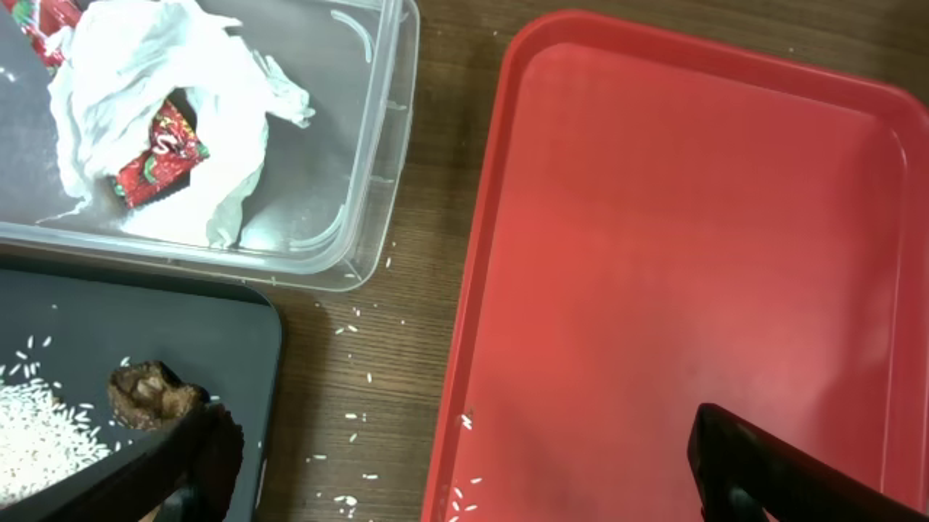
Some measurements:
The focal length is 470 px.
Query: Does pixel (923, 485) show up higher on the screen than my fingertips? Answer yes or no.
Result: No
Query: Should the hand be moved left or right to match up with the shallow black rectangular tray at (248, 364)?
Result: left
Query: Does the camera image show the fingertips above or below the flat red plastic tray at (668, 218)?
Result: Below
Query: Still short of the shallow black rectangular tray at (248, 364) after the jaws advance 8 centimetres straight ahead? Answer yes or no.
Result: Yes
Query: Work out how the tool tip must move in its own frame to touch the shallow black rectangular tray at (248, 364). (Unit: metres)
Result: left 0.120, down 0.094 and forward 0.139
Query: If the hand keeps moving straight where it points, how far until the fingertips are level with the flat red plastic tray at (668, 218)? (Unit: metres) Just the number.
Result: 0.209
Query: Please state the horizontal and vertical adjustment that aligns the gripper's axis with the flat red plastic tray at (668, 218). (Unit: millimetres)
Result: right 129 and down 33
